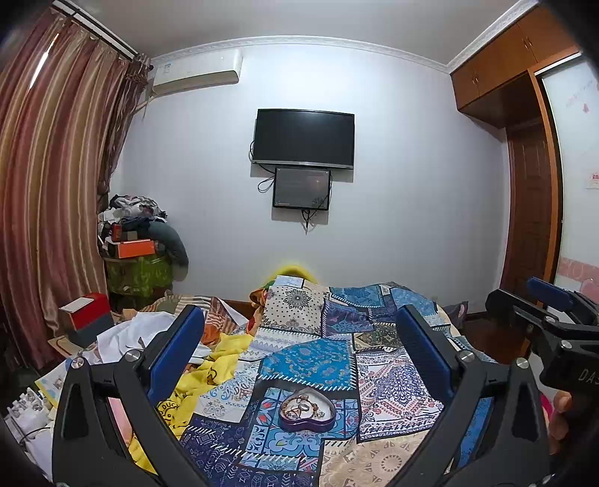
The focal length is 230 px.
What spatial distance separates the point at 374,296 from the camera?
105.0 centimetres

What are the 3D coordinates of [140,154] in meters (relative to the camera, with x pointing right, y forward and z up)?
(-1.474, 1.634, 0.802)

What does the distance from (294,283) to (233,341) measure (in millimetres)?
370

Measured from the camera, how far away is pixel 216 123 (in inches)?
63.40

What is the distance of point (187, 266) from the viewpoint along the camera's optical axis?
5.751 ft

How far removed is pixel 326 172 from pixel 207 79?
4.362ft

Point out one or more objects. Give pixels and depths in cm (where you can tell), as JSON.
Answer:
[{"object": "patchwork bedspread", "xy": [322, 359], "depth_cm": 52.7}, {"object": "TV", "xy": [304, 136], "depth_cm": 155.3}, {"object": "curtain", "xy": [48, 187]}, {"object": "green stand", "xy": [138, 277], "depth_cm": 128.0}, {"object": "purple heart-shaped tin", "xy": [308, 409], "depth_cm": 33.7}]

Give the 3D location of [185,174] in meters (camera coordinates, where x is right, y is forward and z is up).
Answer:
(-0.942, 1.663, 0.550)

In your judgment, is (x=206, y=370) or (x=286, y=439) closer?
(x=286, y=439)

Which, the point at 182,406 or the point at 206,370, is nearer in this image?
the point at 182,406

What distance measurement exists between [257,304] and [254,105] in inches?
58.66

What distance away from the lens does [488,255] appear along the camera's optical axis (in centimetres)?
171.3

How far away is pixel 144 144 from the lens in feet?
5.327

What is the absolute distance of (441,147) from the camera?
1.604m

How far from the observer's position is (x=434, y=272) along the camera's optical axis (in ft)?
5.723

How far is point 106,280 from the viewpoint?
1.267 meters

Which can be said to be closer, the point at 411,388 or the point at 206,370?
the point at 411,388

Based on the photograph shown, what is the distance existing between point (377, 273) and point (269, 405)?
5.063 ft
